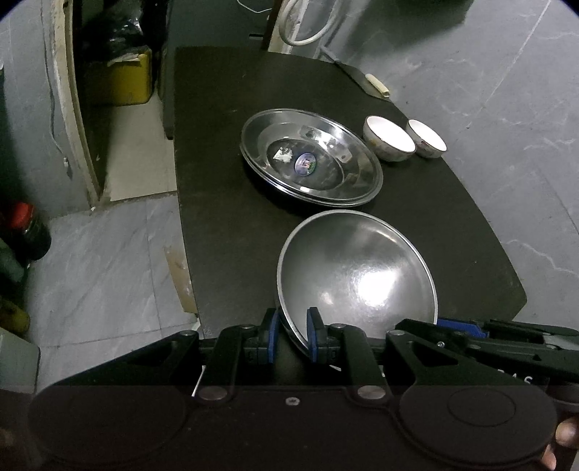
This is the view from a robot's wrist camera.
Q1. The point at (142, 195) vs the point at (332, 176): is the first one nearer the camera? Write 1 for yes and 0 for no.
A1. 0

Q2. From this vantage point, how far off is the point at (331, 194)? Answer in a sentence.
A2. The z-distance from the camera to the point at (331, 194) is 0.267 m.

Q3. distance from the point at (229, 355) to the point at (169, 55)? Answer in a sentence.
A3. Measured in 3D, the distance from the point at (229, 355) to the point at (169, 55) is 1.298 m.

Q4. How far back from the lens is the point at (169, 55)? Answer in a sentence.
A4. From where the picture was taken, the point at (169, 55) is about 0.873 m away.

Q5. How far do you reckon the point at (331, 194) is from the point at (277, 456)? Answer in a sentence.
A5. In the real scene, the point at (331, 194) and the point at (277, 456) are separated by 0.250 m, point to point.

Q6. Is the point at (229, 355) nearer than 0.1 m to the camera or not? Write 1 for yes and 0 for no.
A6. 1

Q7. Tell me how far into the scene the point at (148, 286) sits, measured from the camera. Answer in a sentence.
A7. The camera is separated from the point at (148, 286) by 0.882 m.

